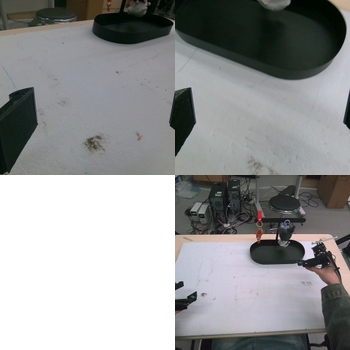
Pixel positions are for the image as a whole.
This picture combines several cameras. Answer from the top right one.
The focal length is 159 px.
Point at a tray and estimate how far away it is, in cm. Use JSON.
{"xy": [301, 71], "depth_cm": 20.7}
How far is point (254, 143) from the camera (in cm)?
19.9
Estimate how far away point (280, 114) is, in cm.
21.2
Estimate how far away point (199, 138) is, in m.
0.20
